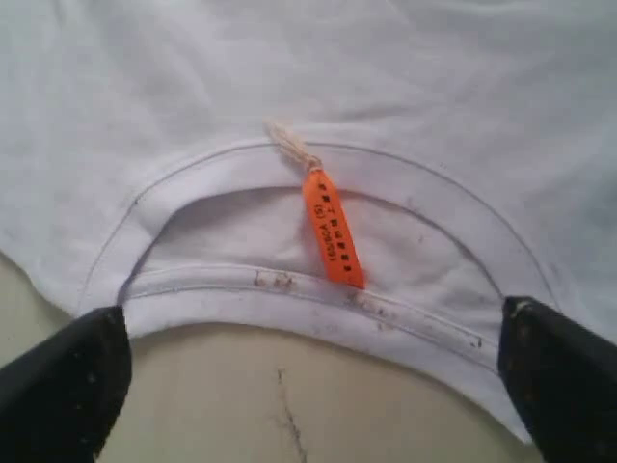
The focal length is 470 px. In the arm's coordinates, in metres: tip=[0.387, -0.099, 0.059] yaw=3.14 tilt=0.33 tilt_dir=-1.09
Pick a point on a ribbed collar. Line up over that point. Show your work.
Ribbed collar: pixel (289, 300)
Spot straight below the gripper: (340, 277)
Error right in the picture: about -0.022 m
Error up in the picture: about -0.012 m
Picture right, in the arm's axes = (cos(yaw), sin(yaw)) = (cos(3.14), sin(3.14)) = (-1.000, 0.002)
Picture up, in the arm's axes = (-sin(yaw), cos(yaw)) = (-0.002, -1.000)
Move = error right * picture right + error up * picture up = -0.022 * (-1.000, 0.002) + (-0.012) * (-0.002, -1.000) = (0.022, 0.012) m
New position = tip + move = (0.387, -0.099) + (0.022, 0.012) = (0.409, -0.087) m
Length of the move = sqrt(0.022^2 + 0.012^2) = 0.025 m
Lined up before moving (within 0.02 m)? 0.025 >= 0.02, so no
